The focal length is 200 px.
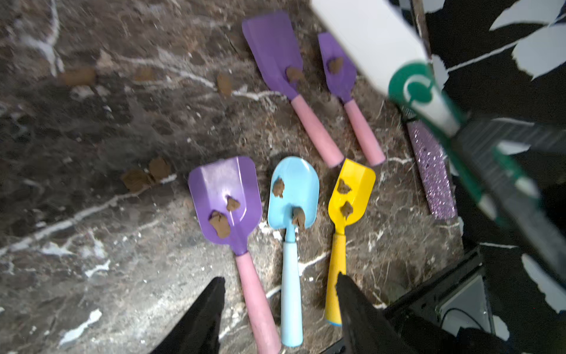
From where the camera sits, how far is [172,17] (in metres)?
0.220

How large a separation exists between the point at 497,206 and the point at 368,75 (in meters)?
0.098

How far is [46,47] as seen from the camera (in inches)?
6.83

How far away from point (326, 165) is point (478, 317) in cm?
50.4

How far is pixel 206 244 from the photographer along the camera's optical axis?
0.217 metres

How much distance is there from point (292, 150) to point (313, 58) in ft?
0.462

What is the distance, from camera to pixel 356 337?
2.98 inches

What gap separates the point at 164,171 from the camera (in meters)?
0.199

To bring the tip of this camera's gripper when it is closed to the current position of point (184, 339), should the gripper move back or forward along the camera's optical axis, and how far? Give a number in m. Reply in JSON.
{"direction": "back", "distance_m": 0.034}

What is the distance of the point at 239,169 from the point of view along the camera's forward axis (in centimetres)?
22.1

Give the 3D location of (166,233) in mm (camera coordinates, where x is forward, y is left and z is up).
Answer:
(202, 113, -58)

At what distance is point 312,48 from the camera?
30.3cm

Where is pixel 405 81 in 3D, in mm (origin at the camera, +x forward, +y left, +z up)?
(123, -79, 53)

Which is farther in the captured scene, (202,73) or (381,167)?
(381,167)

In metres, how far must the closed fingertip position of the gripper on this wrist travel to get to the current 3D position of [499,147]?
0.126

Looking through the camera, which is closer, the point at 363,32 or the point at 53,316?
the point at 363,32

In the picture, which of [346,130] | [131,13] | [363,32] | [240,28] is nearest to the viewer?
[363,32]

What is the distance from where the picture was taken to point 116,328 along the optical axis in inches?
7.06

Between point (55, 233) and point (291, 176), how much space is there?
0.744ft

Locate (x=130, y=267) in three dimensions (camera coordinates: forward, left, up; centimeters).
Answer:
(18.7, 13.9, -8.5)

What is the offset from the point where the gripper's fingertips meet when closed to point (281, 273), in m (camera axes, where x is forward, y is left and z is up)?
(0.156, -0.005, -0.070)

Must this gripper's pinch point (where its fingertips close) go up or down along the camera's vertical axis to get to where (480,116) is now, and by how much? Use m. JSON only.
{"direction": "up", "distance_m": 0.076}

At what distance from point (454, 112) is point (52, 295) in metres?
0.317

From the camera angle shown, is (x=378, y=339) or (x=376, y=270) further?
(x=376, y=270)

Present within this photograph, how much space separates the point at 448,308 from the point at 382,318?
488 mm

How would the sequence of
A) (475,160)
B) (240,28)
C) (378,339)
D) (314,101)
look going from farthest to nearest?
(314,101)
(240,28)
(475,160)
(378,339)

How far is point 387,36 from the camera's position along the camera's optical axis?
0.125 metres
